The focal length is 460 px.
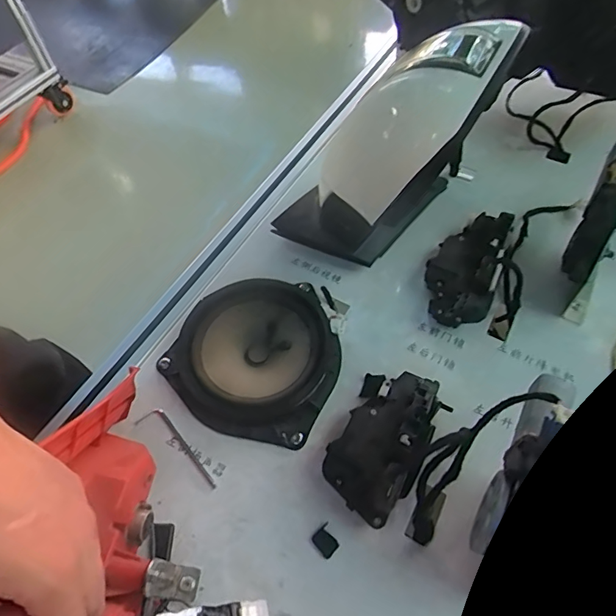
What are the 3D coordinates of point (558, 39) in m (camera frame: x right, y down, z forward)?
(0.322, -0.344, 0.582)

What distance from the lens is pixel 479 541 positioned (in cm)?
34.1

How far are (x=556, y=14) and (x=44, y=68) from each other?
1.47 meters

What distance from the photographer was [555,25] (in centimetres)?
56.0

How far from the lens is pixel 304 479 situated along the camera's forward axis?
434 mm

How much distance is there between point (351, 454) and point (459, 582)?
0.14 metres

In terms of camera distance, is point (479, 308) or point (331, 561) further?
point (479, 308)

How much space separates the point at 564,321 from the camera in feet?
1.70

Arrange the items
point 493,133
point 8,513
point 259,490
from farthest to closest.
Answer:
1. point 493,133
2. point 259,490
3. point 8,513

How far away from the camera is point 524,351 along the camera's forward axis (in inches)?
19.44

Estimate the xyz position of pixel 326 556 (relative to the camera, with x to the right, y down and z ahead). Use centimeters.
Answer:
(1.6, 21.6, 39.9)

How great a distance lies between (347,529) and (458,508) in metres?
0.10

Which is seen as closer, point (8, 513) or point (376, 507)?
point (8, 513)

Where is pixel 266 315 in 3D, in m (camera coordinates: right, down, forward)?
(-0.046, 0.009, 0.513)

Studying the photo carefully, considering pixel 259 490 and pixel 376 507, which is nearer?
pixel 376 507

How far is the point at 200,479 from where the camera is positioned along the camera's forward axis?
439 mm

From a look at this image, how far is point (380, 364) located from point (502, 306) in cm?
17.8

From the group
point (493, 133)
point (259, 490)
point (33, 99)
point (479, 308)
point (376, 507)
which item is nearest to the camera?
point (376, 507)

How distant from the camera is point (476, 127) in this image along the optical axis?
0.68 meters

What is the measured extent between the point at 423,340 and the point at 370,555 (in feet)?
0.73

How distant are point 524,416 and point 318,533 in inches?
8.04

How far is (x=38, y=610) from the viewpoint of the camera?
0.19 m

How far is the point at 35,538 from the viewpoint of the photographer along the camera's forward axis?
0.19 meters
